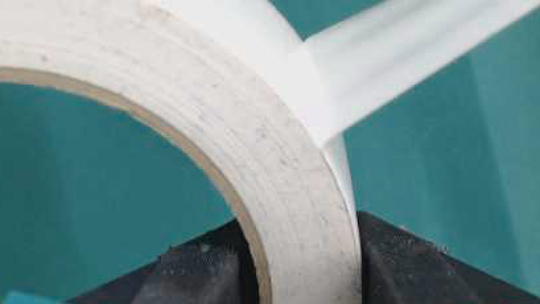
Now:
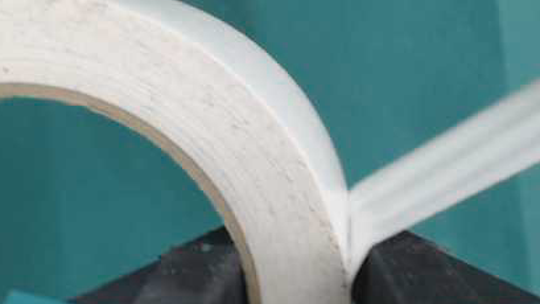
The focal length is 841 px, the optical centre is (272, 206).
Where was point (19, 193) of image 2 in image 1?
[4, 253]
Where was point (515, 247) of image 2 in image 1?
[499, 243]
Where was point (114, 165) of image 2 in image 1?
[92, 214]
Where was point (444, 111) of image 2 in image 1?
[409, 117]
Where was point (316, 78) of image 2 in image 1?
hidden
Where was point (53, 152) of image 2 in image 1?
[32, 209]
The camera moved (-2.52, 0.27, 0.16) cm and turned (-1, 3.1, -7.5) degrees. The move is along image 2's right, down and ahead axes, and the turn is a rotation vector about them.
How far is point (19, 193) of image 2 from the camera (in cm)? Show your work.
In image 1: (4, 253)
Lens distortion: small
Corrected for the turn = (4, 253) rotated by (1, -3.1, 7.5) degrees = (-50, 200)
Shift in x = -50 - 19 = -69 px
Pixels from centre = -50 - 272 = -322 px
Depth = (focal length * move right - pixels from centre * move ahead) / shift = (841 * (-2.52) - (-322) * 0.16) / (-69) = (-2119.32 - (-51.52)) / (-69) = -2067.8 / (-69) = 30.0 cm
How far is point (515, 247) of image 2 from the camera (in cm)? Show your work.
In image 1: (499, 243)
Lens distortion: small
Corrected for the turn = (499, 243) rotated by (1, -3.1, 7.5) degrees = (445, 254)
Shift in x = 445 - 515 = -70 px
Pixels from centre = 445 - 272 = 173 px
Depth = (focal length * move right - pixels from centre * move ahead) / shift = (841 * (-2.52) - 173 * 0.16) / (-70) = (-2119.32 - 27.68) / (-70) = -2147 / (-70) = 30.7 cm
